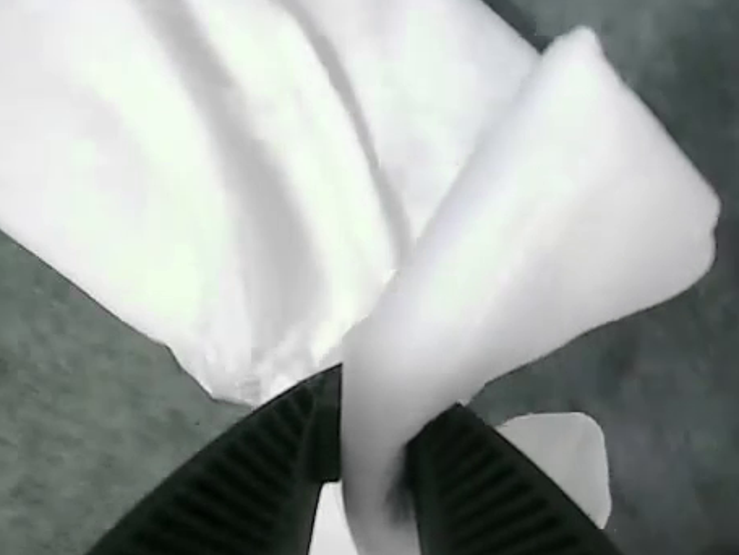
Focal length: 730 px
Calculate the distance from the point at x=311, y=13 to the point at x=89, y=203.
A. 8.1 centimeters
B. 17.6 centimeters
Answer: A
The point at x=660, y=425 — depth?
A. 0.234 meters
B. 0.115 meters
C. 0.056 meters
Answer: A
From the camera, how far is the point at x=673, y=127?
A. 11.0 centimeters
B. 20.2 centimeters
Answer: B
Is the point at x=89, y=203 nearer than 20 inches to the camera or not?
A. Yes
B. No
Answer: A
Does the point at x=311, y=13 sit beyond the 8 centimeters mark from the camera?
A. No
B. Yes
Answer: B
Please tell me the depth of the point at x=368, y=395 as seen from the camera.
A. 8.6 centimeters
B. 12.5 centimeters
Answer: B
